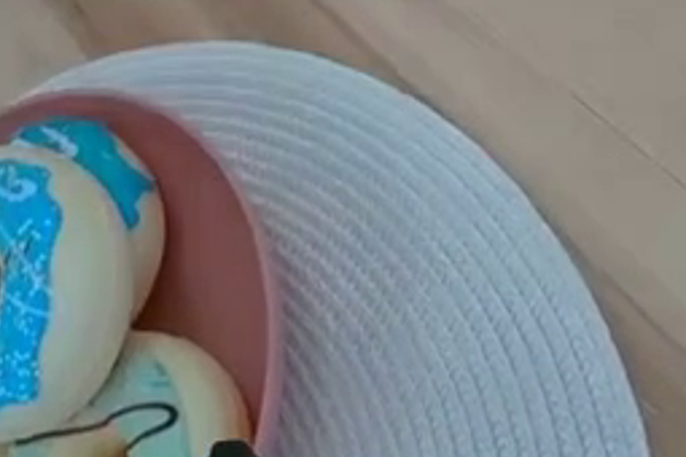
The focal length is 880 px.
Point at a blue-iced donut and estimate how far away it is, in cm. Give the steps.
Location: (1, 315)
Endpoints: (2, 146), (2, 439)
Size in the image = 439 - 146 = 293 px
Actual size: about 8.0 cm
Distance from the camera = focal length * actual size / size in the image = 880 * 8.0 / 293 = 24.0 cm
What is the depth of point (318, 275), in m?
0.270
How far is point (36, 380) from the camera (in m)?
0.225
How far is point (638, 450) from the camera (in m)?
0.219
